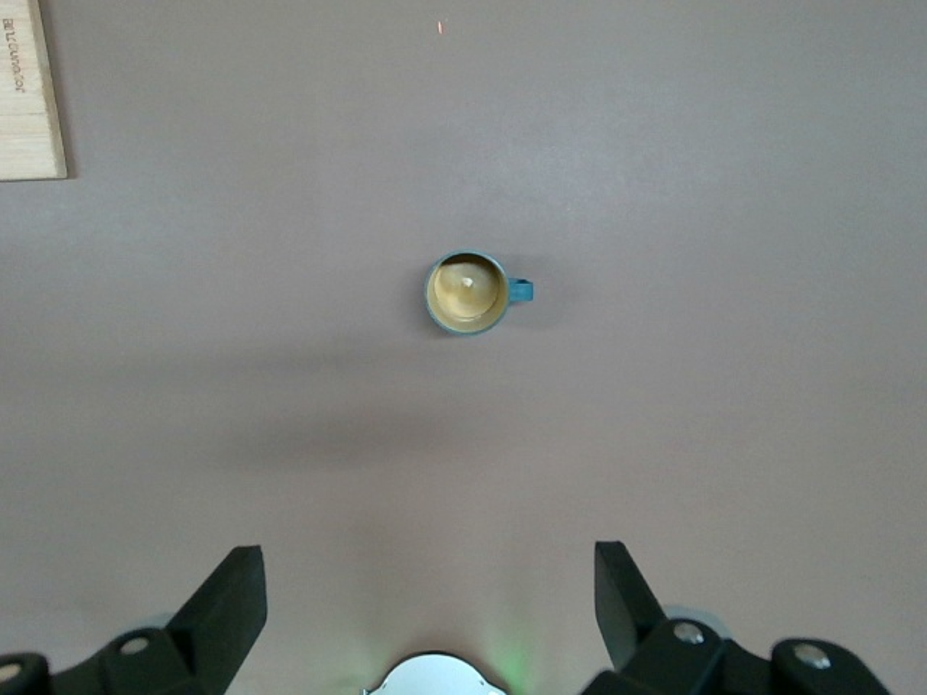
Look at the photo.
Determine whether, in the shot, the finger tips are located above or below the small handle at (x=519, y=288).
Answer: Below
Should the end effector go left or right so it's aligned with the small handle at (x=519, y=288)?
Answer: Right
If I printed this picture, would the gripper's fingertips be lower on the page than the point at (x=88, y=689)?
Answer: No
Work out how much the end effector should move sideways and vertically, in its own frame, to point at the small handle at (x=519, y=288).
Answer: Right: 7.0 cm / up: 7.4 cm
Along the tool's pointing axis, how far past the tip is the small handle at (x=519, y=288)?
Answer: 43.8 cm
